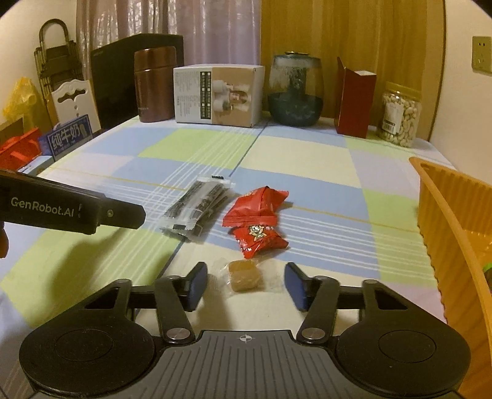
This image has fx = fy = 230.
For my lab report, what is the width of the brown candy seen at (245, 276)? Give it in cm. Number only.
2.2
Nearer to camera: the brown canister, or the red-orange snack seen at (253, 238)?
red-orange snack
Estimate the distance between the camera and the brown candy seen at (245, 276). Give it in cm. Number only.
15.5
